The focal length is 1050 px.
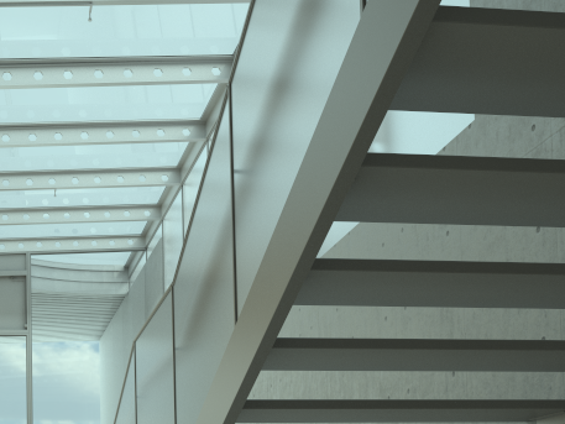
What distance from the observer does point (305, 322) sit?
8.52 meters

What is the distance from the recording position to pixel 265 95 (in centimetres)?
379

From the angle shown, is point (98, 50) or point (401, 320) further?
point (98, 50)

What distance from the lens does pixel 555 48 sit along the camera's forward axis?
9.08 ft

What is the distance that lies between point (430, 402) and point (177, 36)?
6.92 meters

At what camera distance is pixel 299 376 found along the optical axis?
8.60 m

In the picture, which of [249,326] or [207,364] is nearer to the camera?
[249,326]

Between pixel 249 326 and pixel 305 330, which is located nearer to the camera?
pixel 249 326

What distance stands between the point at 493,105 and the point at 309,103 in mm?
528

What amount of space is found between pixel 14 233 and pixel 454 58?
14.7m

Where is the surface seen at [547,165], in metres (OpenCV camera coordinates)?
(0.72, -0.11, 3.13)

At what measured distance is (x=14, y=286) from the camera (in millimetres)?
16901

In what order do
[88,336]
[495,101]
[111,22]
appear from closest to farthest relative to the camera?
[495,101], [111,22], [88,336]

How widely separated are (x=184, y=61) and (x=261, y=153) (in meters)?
7.57

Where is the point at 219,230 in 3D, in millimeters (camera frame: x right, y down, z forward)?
(-260, 79, 4430)

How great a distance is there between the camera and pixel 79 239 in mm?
17370

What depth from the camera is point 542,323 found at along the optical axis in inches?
196

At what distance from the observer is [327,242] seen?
8232mm

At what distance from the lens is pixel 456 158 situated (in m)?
3.07

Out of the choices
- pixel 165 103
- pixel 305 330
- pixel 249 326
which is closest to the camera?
pixel 249 326

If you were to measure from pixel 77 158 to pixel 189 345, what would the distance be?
9.05m

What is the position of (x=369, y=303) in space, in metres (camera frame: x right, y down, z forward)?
(0.31, 0.33, 3.88)

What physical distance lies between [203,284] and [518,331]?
1.56m
